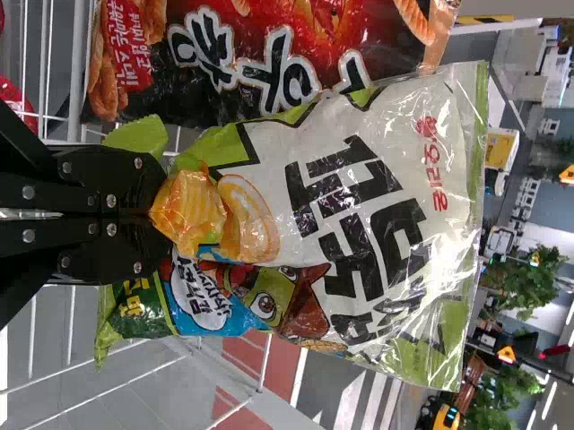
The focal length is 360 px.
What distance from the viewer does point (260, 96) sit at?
0.198 m

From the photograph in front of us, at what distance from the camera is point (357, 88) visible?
19.0 centimetres

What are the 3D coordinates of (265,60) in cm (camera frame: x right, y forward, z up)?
(-1.3, 18.7, 8.1)

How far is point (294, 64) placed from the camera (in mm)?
186

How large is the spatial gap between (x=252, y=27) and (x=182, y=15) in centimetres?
4.0

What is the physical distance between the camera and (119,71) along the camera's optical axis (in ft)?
0.667

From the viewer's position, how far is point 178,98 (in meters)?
0.214

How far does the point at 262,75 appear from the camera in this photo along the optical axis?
0.192m

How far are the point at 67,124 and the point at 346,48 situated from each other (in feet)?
0.587

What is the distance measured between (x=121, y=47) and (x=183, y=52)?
3.7cm

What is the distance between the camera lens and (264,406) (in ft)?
0.917

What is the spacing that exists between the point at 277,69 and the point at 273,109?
0.85 inches

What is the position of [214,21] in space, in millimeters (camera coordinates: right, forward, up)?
(-40, 184, 101)

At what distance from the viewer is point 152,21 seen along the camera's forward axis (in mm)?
197

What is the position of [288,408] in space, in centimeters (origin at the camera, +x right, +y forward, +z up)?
(-0.2, 27.5, -15.4)

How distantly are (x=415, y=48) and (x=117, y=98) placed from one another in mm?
173

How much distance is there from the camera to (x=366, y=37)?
18.4 centimetres
